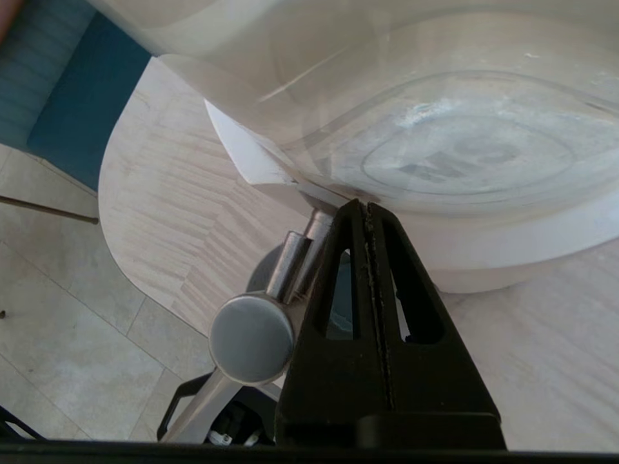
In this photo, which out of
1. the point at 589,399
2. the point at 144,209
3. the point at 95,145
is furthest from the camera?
the point at 95,145

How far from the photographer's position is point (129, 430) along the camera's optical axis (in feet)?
4.43

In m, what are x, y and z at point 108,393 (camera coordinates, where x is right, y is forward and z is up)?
(-0.676, 1.411, -0.542)

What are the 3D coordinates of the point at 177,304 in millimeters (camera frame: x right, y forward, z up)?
(-139, 442, -76)

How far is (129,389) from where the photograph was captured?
1380mm

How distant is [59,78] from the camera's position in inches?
40.82

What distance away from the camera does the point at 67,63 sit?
1.03 m

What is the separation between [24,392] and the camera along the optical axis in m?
1.56

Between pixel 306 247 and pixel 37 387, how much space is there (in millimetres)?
1818

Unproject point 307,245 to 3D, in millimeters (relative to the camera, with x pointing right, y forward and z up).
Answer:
(-1, 123, -4)

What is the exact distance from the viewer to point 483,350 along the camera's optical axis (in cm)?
32.2

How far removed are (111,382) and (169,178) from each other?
1.21m

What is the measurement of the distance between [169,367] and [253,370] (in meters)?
1.35

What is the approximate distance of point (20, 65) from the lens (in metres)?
0.96

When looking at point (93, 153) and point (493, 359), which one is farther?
point (93, 153)

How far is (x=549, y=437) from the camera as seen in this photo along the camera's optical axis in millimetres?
293

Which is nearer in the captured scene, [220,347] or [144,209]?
[220,347]

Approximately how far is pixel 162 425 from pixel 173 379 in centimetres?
27.8

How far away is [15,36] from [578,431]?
119.5 centimetres

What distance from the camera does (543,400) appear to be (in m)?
0.30

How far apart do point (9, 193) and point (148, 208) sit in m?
1.69

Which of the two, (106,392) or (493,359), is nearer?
(493,359)

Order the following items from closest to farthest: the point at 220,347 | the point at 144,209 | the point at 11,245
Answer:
the point at 220,347, the point at 144,209, the point at 11,245
